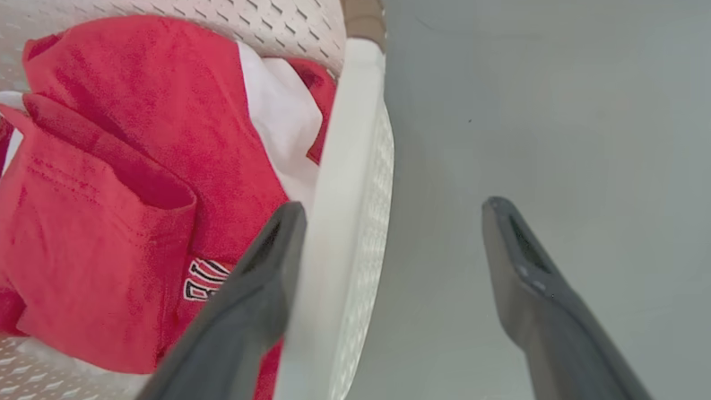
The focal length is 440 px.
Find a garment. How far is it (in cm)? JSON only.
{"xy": [121, 214], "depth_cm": 18.0}
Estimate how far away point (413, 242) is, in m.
0.249
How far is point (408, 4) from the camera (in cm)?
27.6
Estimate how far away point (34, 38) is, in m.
0.240
